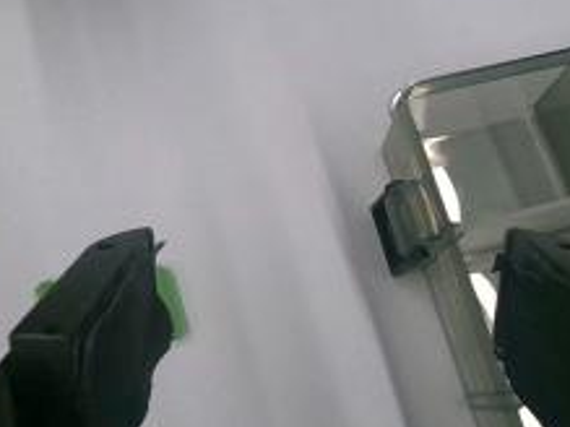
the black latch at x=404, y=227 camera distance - 17.8 centimeters.
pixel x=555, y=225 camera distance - 19.5 centimeters.
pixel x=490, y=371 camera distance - 15.6 centimeters.
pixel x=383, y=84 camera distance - 22.7 centimeters.
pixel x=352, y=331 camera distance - 19.5 centimeters.
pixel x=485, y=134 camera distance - 21.9 centimeters.
